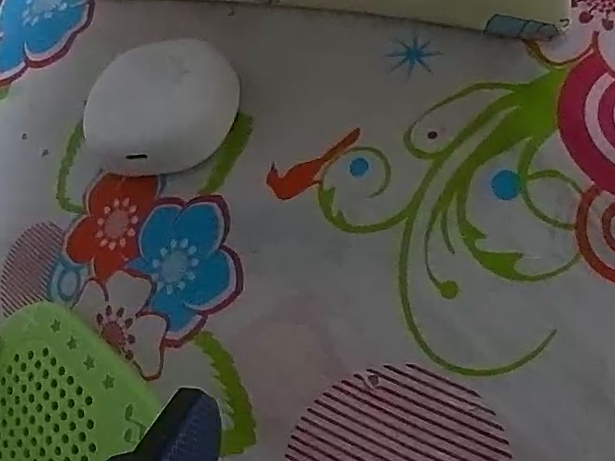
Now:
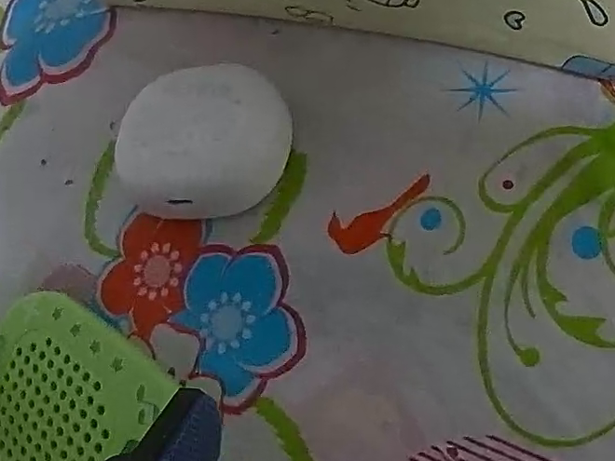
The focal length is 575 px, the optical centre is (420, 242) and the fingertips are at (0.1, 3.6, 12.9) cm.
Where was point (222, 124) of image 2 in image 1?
[175, 88]
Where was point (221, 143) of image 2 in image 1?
[173, 105]
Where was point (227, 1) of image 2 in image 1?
out of view
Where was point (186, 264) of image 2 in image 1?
[142, 215]
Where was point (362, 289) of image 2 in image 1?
[295, 231]
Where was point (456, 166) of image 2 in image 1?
[384, 120]
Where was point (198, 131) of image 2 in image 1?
[155, 96]
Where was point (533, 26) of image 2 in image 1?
out of view
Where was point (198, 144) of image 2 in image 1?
[154, 107]
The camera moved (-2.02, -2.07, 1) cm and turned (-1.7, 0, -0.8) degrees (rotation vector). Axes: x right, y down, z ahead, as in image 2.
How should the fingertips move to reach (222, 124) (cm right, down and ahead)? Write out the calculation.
Match in image 1: (175, 88)
Lens distortion: too large to triangulate
Depth by eye ≈ 14.7 cm
Right of the camera ≈ -5.4 cm
Down from the camera ≈ -3.2 cm
From the fingertips = (right, down, depth) − fingertips = (-5.4, -3.2, 14.7) − (0.1, 3.6, 12.9) = (-5.5, -6.8, 1.8) cm
Between the fingers? no
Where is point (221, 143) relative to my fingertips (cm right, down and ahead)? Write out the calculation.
Match in image 1: (173, 105)
Lens distortion: too large to triangulate
Depth by eye ≈ 14.4 cm
Right of the camera ≈ -5.3 cm
Down from the camera ≈ -2.6 cm
From the fingertips = (right, down, depth) − fingertips = (-5.3, -2.6, 14.4) − (0.1, 3.6, 12.9) = (-5.4, -6.2, 1.5) cm
Between the fingers? no
